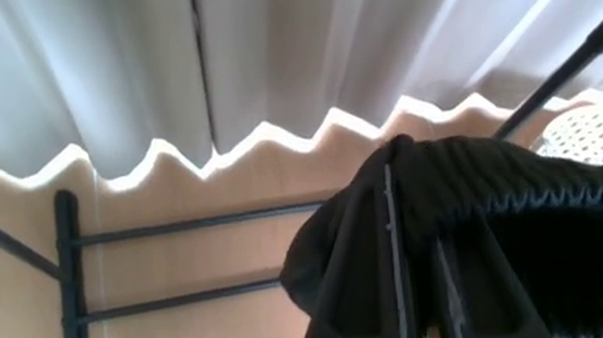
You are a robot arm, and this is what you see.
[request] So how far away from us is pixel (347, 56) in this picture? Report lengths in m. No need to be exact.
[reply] Pixel (347, 56) sits about 0.95 metres away.
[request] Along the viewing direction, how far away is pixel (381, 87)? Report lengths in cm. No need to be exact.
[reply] Maybe 105 centimetres.
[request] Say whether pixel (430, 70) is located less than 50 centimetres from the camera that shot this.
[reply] no
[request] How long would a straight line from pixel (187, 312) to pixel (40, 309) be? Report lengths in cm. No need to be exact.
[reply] Close to 28 centimetres.
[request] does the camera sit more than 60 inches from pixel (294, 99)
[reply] no
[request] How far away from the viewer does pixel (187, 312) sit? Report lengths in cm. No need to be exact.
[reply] 107 centimetres, roughly.
